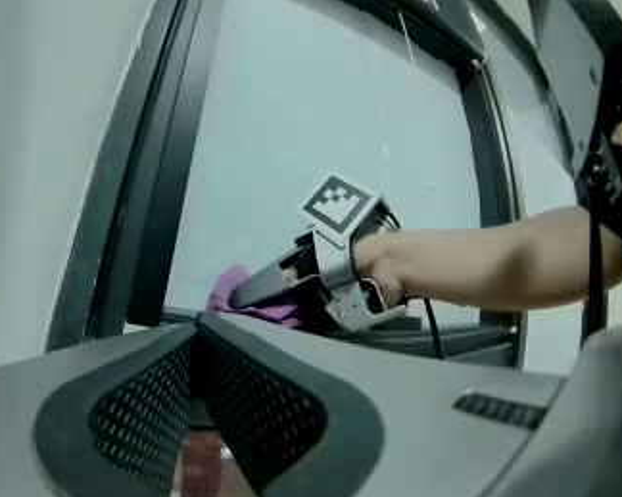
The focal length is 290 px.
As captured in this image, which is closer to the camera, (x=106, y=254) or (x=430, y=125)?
(x=106, y=254)

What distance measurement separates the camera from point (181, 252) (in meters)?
0.350

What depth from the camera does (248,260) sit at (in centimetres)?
40.7

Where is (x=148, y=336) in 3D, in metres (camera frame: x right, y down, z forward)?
(-0.052, 0.033, 0.089)

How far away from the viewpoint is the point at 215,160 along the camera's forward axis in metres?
0.381

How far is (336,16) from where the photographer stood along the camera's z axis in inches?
22.23

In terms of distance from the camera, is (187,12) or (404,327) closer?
(187,12)

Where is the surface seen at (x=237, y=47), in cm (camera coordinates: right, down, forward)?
(-10.3, -34.3, 41.1)

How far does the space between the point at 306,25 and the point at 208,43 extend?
0.324 m

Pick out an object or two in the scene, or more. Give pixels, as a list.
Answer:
- bare forearm (498,261)

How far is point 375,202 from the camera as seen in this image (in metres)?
0.303

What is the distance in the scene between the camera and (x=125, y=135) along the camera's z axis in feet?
0.736

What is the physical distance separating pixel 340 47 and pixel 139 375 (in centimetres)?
68.0

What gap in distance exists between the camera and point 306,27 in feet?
1.660

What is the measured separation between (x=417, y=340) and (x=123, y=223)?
1.574 feet

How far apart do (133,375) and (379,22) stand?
0.877m

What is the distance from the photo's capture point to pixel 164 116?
0.848 feet

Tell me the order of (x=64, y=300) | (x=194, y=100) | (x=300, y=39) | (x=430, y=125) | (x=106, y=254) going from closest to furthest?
(x=64, y=300) < (x=106, y=254) < (x=194, y=100) < (x=300, y=39) < (x=430, y=125)
